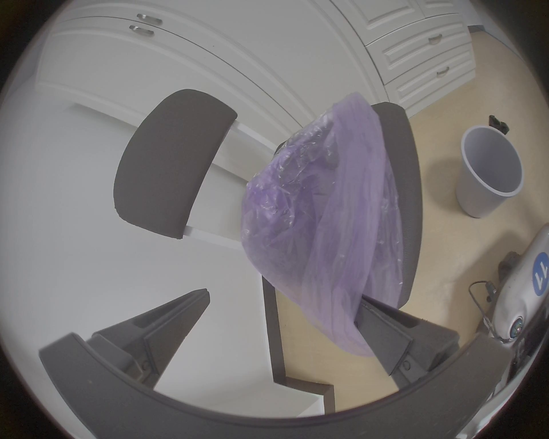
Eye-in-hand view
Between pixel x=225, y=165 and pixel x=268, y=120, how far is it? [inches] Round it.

They're about 12 in apart.

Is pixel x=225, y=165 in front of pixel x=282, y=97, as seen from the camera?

no

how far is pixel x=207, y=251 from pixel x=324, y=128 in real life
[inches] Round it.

27 in or so.

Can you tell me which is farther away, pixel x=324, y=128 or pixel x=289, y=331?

Pixel x=289, y=331, it's more distant.

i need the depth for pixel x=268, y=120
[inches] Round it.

I'd say 21 in.

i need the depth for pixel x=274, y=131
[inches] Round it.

About 22 in from the camera.

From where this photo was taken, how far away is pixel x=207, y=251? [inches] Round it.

27 in, roughly.

